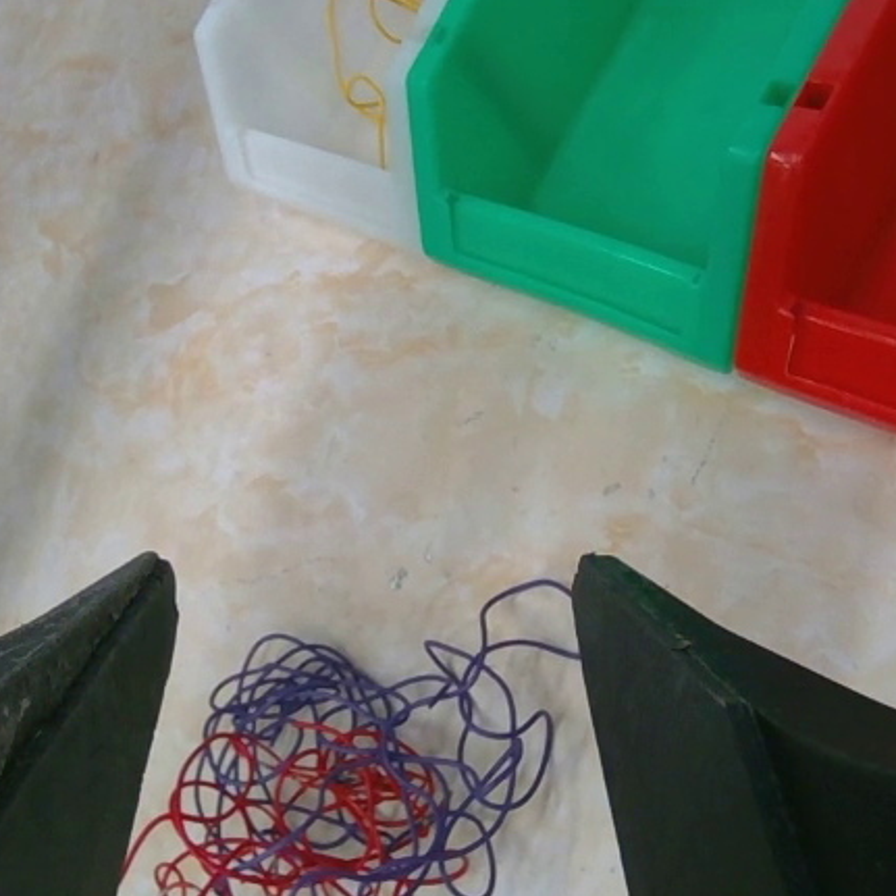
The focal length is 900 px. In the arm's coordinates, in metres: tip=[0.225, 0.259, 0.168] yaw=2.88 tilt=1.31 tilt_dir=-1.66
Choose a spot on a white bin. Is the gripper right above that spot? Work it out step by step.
White bin: pixel (300, 146)
Where the gripper would land: (662, 677)
Offset right in the image ≈ -0.103 m
Offset up in the image ≈ 0.204 m
Image right, in the arm's axes = (cos(yaw), sin(yaw)) = (cos(2.88), sin(2.88)) = (-0.966, 0.259)
Image up, in the arm's axes = (-sin(yaw), cos(yaw)) = (-0.259, -0.966)
Move = offset right * image right + offset up * image up = -0.103 * (-0.966, 0.259) + 0.204 * (-0.259, -0.966) = (0.047, -0.224) m
Target = tip + move = (0.225, 0.259) + (0.047, -0.224) = (0.272, 0.035) m
Length of the move = sqrt(0.047^2 + (-0.224)^2) = 0.229 m
Lined up (within 0.02 m)? 0.229 >= 0.02, so no
